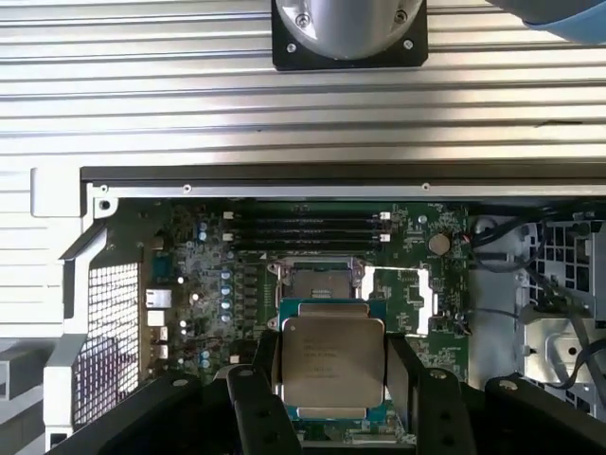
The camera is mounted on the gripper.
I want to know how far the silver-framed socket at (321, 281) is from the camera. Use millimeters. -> 364 mm, roughly.
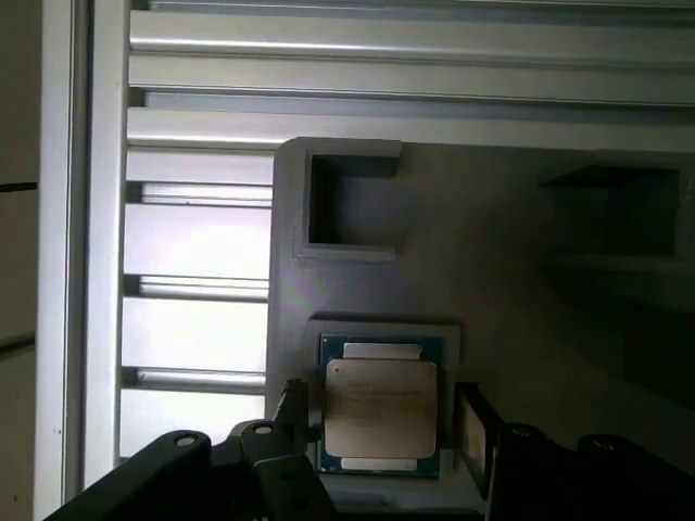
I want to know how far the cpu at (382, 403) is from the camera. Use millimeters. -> 159 mm, roughly.
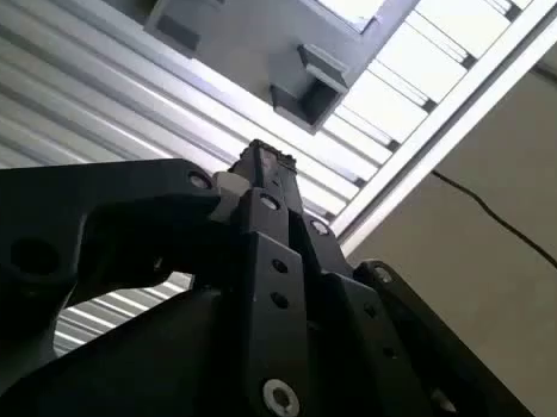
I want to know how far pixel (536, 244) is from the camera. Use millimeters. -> 1514 mm, roughly.
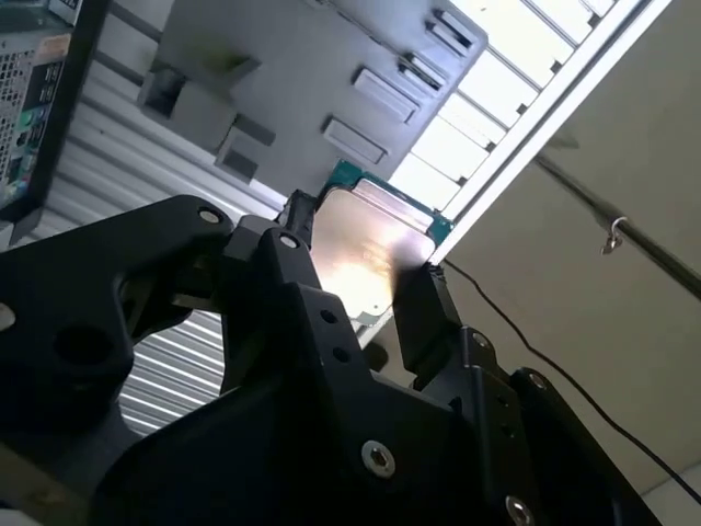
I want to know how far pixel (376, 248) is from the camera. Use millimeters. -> 146 mm, roughly.
